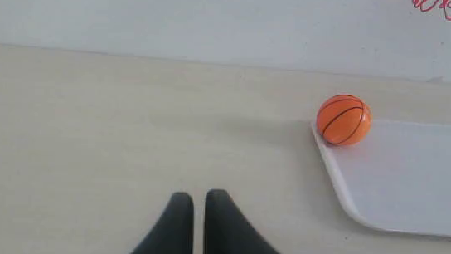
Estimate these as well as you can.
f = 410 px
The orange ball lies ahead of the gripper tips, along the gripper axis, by 337 mm.
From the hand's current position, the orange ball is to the right.
